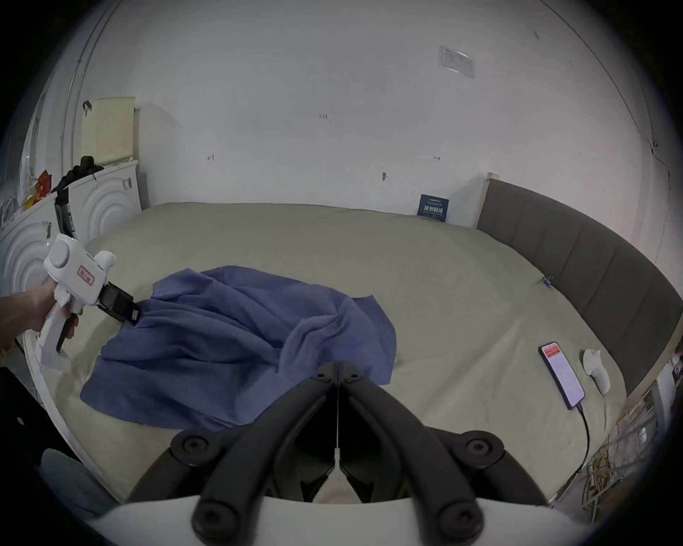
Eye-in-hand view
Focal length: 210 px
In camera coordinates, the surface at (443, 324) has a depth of 0.334 m.
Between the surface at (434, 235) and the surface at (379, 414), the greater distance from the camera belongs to the surface at (434, 235).
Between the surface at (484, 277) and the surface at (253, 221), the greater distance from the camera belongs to the surface at (253, 221).
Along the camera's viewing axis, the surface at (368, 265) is 0.486 m out.
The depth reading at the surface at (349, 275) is 0.439 m.
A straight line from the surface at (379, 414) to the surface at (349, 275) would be 0.380 m long.
